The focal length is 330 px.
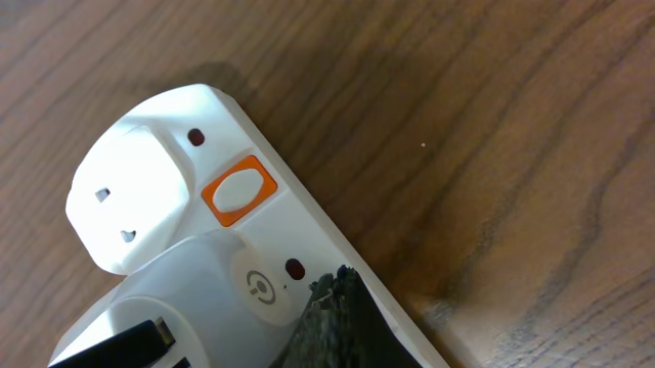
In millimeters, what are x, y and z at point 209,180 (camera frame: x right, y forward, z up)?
(-37, 108, 1)

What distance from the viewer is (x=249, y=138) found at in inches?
4.33

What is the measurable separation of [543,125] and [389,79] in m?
0.051

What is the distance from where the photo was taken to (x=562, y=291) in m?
0.100

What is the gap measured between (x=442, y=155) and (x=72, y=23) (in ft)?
0.596

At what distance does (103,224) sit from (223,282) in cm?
6.4

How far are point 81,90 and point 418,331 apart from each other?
0.179m

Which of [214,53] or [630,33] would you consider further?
[214,53]

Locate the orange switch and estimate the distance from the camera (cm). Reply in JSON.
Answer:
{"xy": [237, 191], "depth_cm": 10.6}

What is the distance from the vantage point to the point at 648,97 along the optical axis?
96mm

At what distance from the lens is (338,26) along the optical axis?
122 mm

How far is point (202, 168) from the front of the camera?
0.108 meters

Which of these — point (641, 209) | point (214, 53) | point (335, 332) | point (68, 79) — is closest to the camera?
point (335, 332)

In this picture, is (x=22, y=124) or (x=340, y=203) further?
(x=22, y=124)

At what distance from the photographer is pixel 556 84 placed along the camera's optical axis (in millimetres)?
102

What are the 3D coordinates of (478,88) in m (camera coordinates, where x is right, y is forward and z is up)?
(0.050, 0.108, 0.031)

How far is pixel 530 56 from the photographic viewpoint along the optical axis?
0.342 feet

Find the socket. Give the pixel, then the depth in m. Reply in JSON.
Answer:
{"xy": [277, 234], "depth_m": 0.103}

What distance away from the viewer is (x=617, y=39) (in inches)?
3.88
